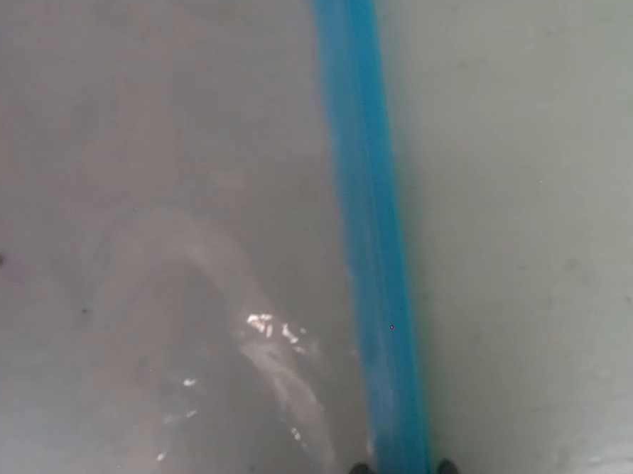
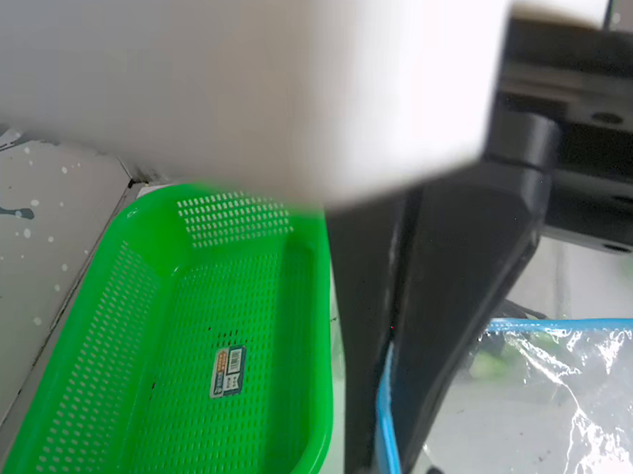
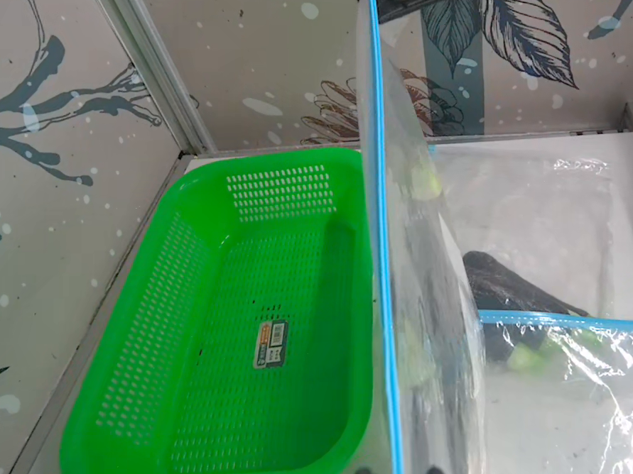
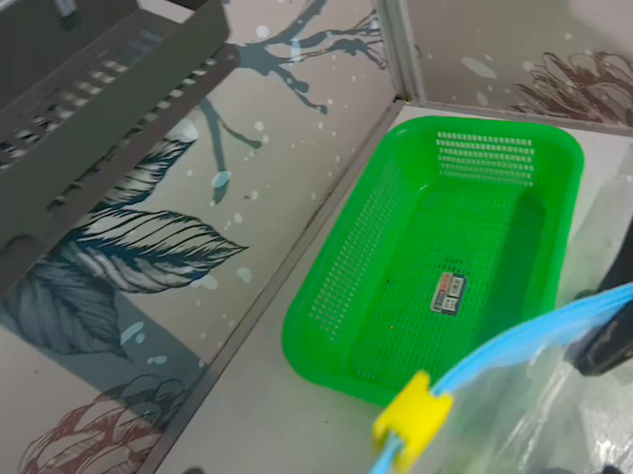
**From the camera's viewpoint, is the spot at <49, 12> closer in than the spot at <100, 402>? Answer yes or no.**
yes

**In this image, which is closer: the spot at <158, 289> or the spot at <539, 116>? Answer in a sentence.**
Between the spot at <158, 289> and the spot at <539, 116>, the lens is nearest to the spot at <158, 289>.

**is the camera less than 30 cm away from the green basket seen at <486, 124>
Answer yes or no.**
no

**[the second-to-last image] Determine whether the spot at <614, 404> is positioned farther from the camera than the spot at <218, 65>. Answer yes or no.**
no

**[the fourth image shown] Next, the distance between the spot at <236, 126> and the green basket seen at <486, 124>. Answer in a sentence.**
A string stretched from the spot at <236, 126> to the green basket seen at <486, 124> would measure 32.4 cm.

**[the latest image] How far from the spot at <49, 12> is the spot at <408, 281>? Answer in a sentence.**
The spot at <408, 281> and the spot at <49, 12> are 43.7 cm apart.

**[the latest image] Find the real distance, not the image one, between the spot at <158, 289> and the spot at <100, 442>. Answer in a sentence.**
The direct distance between the spot at <158, 289> and the spot at <100, 442> works out to 16.3 cm.

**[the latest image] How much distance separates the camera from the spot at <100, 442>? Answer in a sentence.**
The spot at <100, 442> is at a depth of 58.4 cm.

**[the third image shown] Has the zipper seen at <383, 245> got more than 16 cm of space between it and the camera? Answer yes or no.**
no

